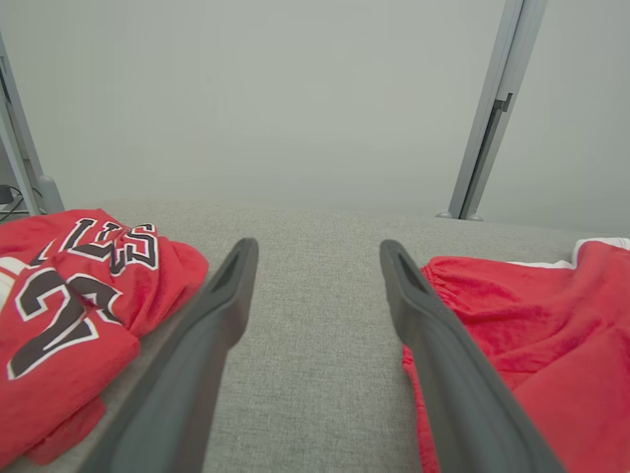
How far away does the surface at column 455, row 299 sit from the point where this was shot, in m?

0.237 meters

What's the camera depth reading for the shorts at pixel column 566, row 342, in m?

0.205 meters

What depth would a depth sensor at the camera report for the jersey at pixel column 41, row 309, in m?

0.198 meters

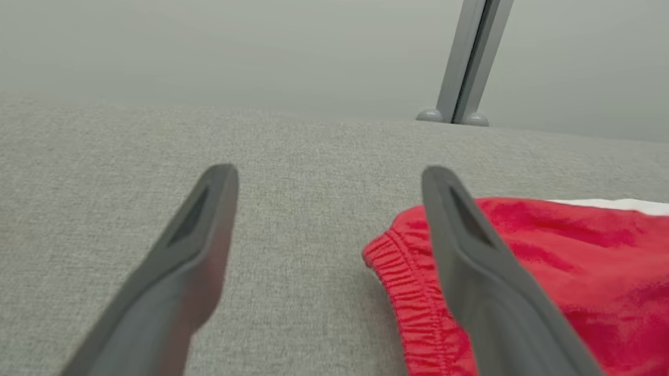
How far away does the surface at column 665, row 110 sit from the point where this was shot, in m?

0.718 meters

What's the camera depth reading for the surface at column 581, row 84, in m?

0.691 meters

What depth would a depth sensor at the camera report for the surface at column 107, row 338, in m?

0.069 meters

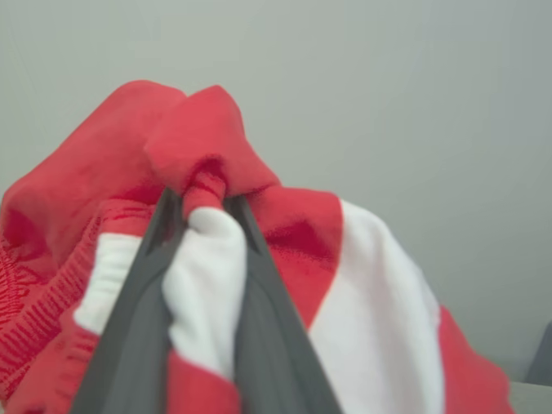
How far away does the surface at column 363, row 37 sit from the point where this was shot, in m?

0.497 meters

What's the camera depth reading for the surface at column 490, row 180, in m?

0.566 meters

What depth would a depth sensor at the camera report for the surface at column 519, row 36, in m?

0.479 meters

